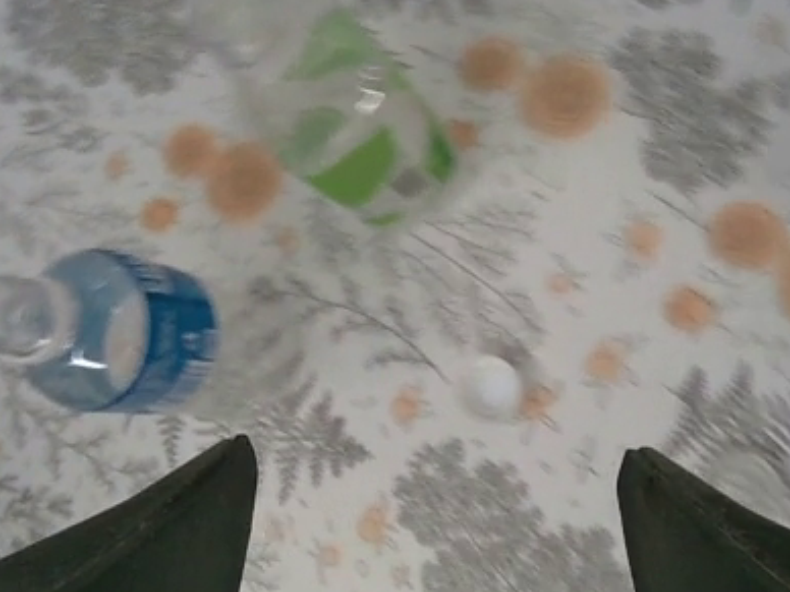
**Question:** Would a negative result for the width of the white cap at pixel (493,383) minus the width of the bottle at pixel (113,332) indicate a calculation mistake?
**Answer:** No.

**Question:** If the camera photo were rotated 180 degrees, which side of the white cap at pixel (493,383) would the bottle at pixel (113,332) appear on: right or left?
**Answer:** Right.

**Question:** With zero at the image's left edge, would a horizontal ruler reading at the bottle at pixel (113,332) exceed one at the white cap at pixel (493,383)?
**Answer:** No.

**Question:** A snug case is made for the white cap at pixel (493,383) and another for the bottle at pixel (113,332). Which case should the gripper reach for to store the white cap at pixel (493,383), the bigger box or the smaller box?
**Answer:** The smaller box.

